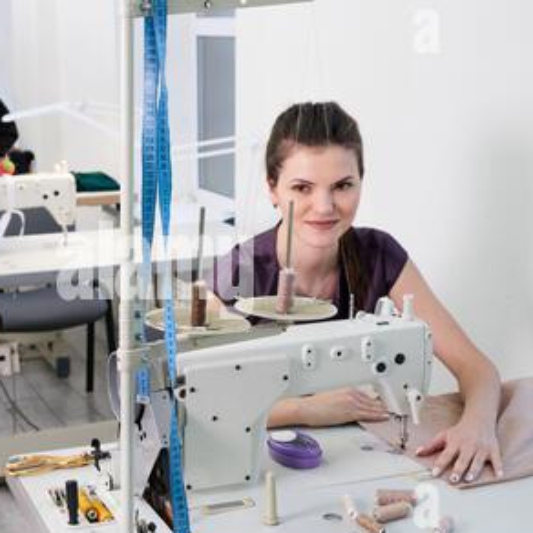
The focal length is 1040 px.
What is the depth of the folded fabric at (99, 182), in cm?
483.2
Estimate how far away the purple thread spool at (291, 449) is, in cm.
180.8
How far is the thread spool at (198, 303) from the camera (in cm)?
167.5
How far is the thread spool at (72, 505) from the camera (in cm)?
161.0
